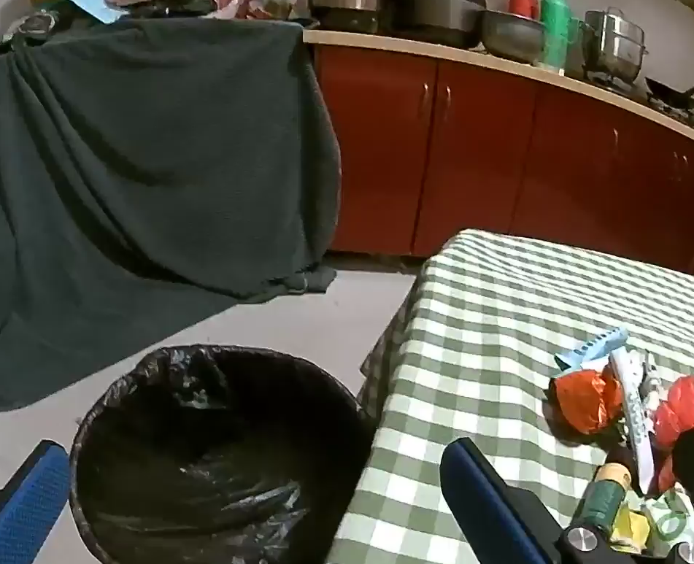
(1) Give me the depth of point [549, 216]. Report lengths in cm. A rough figure will do.
Solution: Estimated at 144cm.
(2) Give me the depth of point [36, 422]. Report lengths in cm. A rough figure will do.
Solution: Estimated at 81cm.
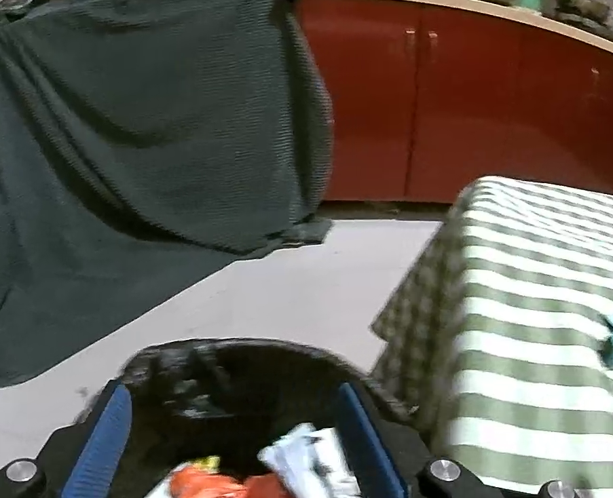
(3) Give me the depth of point [139, 186]. Report lengths in cm. A rough figure will do.
Solution: Estimated at 117cm.
(4) Give me the depth of point [339, 487]. Report lengths in cm. A rough figure will do.
Solution: Estimated at 23cm.
